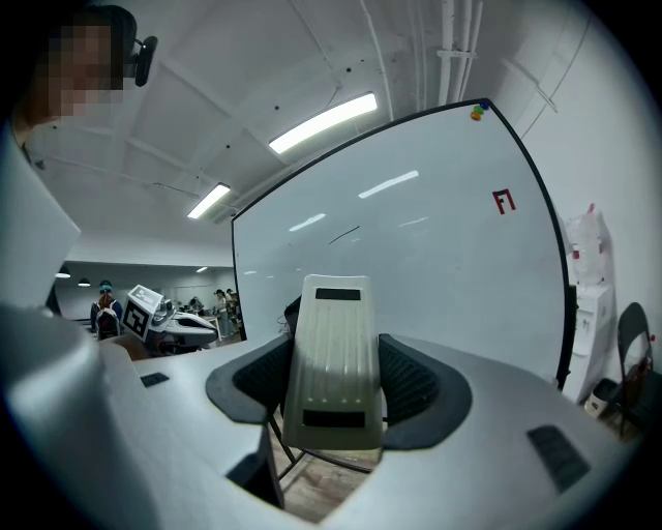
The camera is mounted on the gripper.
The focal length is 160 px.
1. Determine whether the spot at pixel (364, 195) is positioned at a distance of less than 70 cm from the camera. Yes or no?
Yes.
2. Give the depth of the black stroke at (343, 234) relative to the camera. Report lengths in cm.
About 45 cm.
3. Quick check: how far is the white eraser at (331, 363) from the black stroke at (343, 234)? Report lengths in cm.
About 39 cm.
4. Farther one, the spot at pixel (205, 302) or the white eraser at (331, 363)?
The spot at pixel (205, 302).
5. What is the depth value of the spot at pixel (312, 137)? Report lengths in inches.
About 94 in.
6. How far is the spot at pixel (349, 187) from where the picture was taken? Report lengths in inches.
About 18 in.
